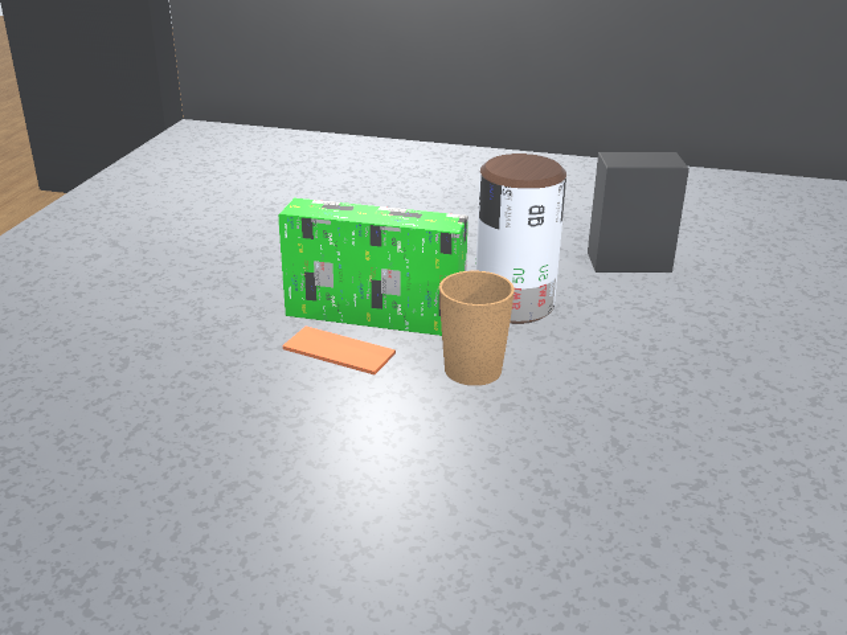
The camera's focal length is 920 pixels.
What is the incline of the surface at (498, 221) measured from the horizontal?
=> 90°
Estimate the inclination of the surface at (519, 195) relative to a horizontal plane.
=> 90°
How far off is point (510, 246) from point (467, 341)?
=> 10 cm
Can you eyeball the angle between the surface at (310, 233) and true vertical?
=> 0°
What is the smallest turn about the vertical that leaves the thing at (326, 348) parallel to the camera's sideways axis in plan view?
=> 26°
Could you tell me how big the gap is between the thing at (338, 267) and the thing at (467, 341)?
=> 2 cm
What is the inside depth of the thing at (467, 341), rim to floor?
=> 6 cm
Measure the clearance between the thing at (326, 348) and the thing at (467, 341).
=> 4 cm
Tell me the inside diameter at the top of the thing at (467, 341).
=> 5 cm
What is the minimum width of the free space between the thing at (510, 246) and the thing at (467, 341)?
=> 5 cm
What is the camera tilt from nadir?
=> 60°
